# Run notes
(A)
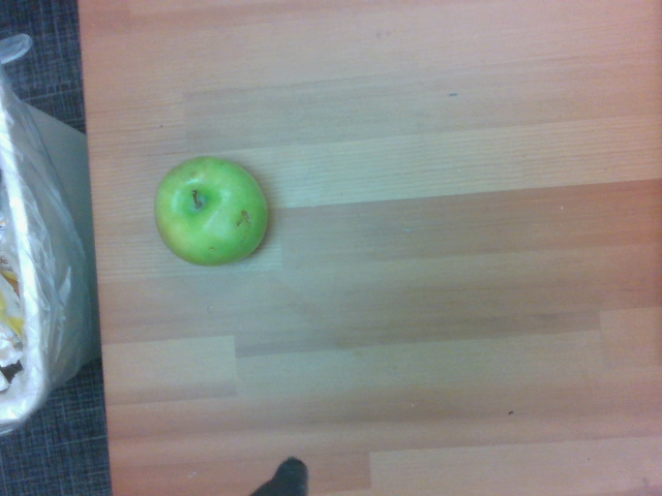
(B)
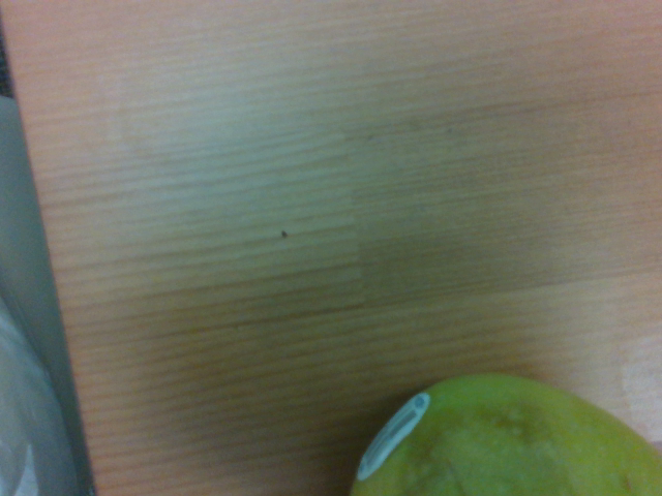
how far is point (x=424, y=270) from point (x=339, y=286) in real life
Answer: 1.6 cm
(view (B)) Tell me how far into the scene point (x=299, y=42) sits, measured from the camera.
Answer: 10.8 cm
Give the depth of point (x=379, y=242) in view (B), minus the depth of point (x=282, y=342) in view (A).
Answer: -28.7 cm
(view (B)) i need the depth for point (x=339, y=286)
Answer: 11.4 cm
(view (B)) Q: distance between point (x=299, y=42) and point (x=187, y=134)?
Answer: 2.5 cm
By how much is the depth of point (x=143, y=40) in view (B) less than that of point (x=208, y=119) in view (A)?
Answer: 29.7 cm
